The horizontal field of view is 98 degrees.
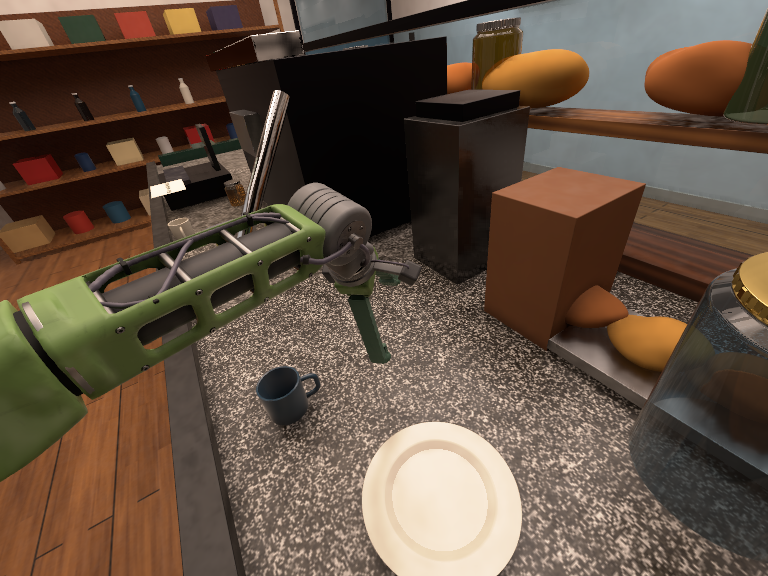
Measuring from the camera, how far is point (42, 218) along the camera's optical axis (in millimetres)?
4918

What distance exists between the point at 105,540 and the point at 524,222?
234.7 cm

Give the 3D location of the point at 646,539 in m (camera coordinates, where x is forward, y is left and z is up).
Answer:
(0.490, -0.383, -0.367)

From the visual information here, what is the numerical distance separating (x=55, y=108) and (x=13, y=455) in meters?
6.828

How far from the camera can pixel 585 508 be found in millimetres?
530

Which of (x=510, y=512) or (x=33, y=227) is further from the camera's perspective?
(x=33, y=227)

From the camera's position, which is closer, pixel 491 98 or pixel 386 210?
pixel 491 98

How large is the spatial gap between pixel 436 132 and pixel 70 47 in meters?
5.547

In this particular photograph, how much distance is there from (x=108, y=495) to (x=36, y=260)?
15.041 feet

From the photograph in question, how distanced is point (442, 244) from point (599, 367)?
1.727 feet

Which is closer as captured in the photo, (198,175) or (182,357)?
(182,357)

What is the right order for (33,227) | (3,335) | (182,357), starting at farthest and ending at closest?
(33,227) > (182,357) > (3,335)

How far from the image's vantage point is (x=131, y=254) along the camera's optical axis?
14.489 feet

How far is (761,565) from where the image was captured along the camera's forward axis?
0.453 metres

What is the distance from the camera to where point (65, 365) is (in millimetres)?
213

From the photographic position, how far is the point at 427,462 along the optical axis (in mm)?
612

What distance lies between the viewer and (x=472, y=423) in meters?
0.669

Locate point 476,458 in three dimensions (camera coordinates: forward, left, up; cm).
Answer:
(60.0, -16.6, -30.5)

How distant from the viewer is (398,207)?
4.476 feet

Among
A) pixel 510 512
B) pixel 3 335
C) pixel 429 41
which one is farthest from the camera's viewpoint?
pixel 429 41

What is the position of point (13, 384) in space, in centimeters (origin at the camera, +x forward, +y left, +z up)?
(19.7, 21.8, -5.7)

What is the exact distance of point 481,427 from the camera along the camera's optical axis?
66.0cm

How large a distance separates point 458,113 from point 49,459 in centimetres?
293.5
